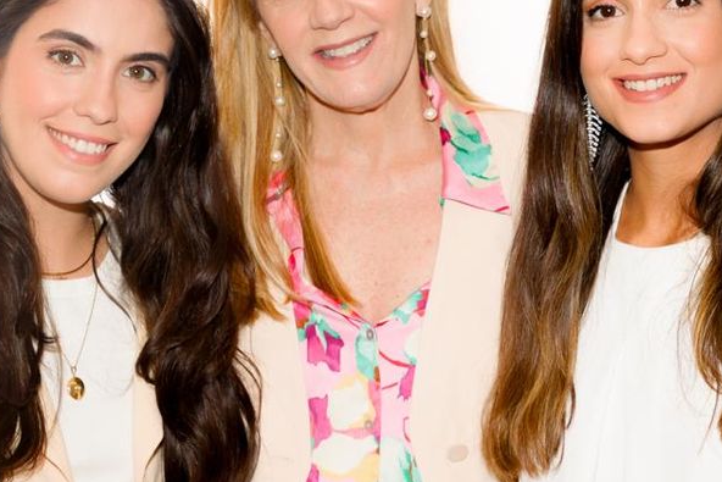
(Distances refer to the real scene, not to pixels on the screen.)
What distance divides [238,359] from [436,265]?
1.03 feet

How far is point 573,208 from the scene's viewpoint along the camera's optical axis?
74.6 inches

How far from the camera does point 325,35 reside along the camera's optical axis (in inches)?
85.5

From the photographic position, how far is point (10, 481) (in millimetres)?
1828

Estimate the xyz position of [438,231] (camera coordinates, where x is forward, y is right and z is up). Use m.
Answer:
(2.19, 0.12, 0.01)

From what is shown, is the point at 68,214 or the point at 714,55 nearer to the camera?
the point at 714,55

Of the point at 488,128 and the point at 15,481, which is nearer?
the point at 15,481

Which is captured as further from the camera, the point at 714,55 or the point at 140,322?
the point at 140,322

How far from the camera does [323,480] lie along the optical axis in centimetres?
203

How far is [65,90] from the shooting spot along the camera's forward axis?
189cm

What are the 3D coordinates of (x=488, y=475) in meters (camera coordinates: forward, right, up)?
(2.00, 0.18, -0.32)

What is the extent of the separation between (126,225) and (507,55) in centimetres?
323

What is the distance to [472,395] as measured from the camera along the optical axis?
2017 millimetres

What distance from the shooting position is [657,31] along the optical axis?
5.53 ft

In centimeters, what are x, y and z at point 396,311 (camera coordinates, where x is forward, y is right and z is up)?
(208, 5, -10)

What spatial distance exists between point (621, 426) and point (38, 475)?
74 centimetres

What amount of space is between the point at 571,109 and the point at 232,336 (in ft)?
1.90

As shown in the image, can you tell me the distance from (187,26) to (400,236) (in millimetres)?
452

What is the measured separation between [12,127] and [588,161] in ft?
2.50

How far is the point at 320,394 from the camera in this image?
2057mm

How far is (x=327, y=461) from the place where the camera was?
203 cm
